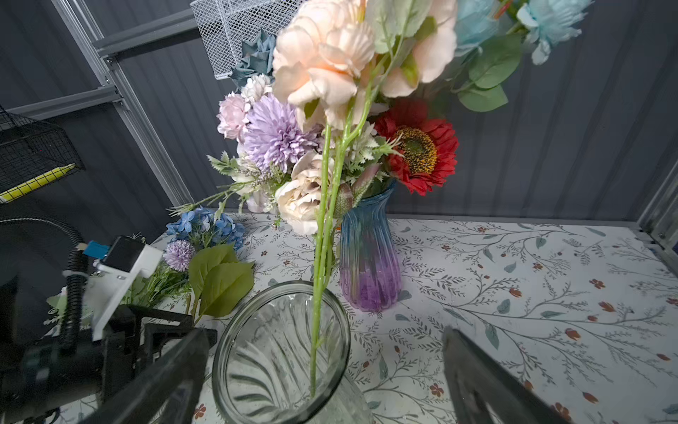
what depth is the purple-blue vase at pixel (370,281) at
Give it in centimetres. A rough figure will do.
Approx. 36 cm
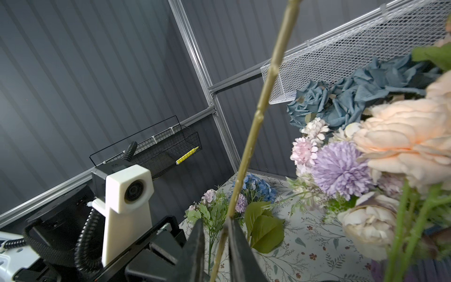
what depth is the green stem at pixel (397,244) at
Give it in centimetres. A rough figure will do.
Approx. 14 cm
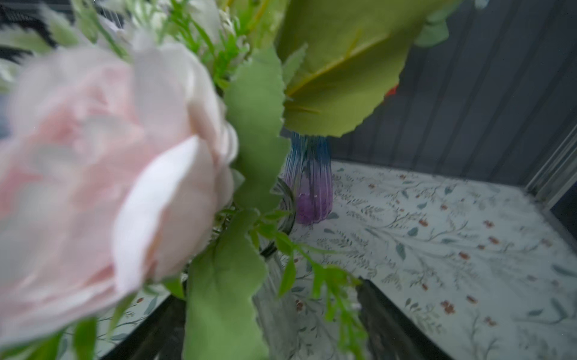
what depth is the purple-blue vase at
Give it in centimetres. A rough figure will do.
Approx. 36 cm
